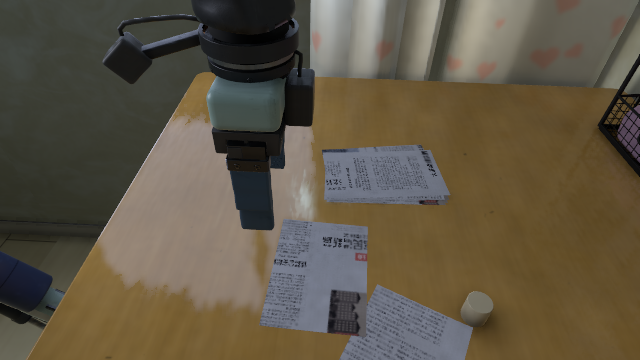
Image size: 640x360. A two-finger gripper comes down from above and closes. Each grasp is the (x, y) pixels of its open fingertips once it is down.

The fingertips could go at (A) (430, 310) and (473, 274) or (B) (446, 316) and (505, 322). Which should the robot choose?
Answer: B

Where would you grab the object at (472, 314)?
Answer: [[452, 299], [497, 326]]

